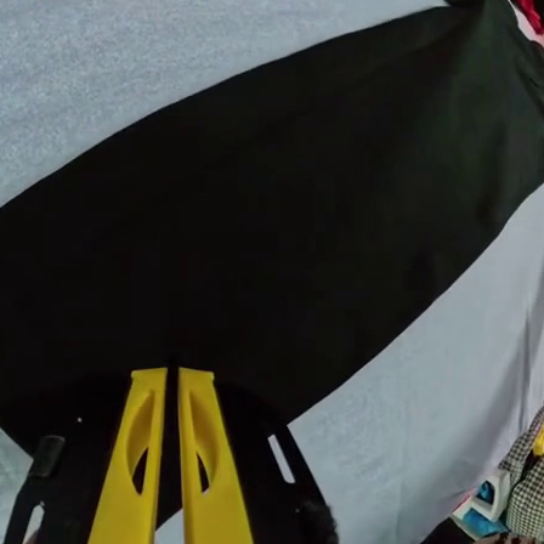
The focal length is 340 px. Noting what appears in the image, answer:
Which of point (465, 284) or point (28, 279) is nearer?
point (28, 279)

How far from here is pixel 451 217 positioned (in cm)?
30.8

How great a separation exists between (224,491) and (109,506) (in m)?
0.027

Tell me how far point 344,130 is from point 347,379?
173 millimetres

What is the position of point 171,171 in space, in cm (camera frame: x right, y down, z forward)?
(-4.9, -5.5, 17.7)

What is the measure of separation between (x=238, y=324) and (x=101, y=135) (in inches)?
4.99

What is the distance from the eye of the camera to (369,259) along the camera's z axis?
250mm

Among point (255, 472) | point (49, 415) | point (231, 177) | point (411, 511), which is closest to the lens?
point (255, 472)

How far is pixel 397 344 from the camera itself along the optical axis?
0.271m

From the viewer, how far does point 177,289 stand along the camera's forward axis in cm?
17.6

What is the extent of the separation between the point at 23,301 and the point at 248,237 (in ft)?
0.409

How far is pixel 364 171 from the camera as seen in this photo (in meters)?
0.249

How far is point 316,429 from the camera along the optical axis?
231mm

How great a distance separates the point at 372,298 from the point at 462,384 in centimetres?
18.0

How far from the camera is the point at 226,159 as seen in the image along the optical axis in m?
0.194

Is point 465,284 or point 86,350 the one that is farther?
point 465,284

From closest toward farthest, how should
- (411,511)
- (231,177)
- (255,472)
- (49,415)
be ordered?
(255,472) < (49,415) < (231,177) < (411,511)

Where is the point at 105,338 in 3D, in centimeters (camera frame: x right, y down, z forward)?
(-8.3, 3.1, 15.5)

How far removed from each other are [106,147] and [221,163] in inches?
2.45

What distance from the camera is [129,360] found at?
161 mm

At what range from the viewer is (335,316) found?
23.3cm

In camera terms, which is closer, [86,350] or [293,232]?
[86,350]

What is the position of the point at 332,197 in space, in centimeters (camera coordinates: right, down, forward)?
(4.0, -4.9, 23.2)
